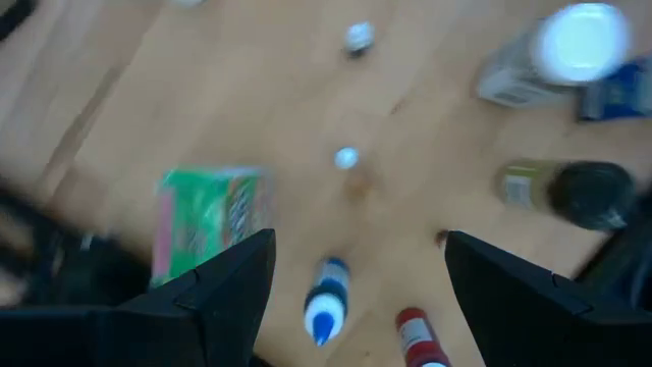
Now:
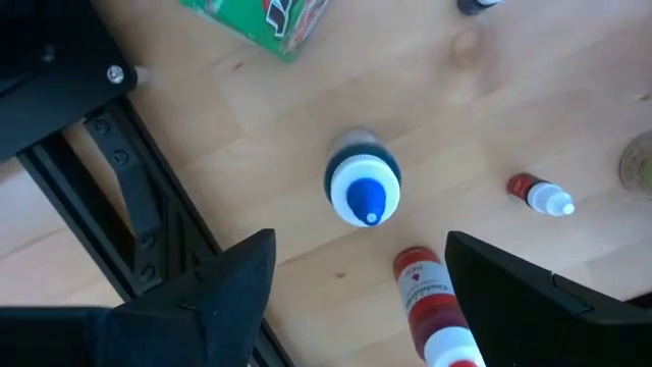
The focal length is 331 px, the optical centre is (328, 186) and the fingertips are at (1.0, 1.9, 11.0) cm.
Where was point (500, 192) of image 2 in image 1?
[434, 246]
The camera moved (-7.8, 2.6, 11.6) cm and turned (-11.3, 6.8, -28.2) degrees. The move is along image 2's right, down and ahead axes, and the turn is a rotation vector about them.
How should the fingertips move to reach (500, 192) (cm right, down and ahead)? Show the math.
In image 1: (434, 246)
Lens distortion: small
Corrected for the turn = (434, 246) rotated by (11.3, -6.8, 28.2) degrees = (368, 213)
Shift in x = 368 - 500 = -132 px
Pixels from centre = 368 - 328 = 40 px
Depth = (focal length * move right - pixels from centre * move ahead) / shift = (331 * (-7.8) - 40 * 11.6) / (-132) = (-2581.8 - 464) / (-132) = -3045.8 / (-132) = 23.1 cm
Right of the camera = (x - centre x) * depth / focal length = (500 - 328) * 23.1 / 331 = 12.0 cm
Down from the camera = (y - centre y) * depth / focal length = (192 - 186) * 23.1 / 331 = 0.4 cm
From the fingertips = (right, down, depth) - fingertips = (12.0, 0.4, 23.1) - (1.0, 1.9, 11.0) = (11.0, -1.5, 12.1) cm
Would the fingertips close on that exact spot? no
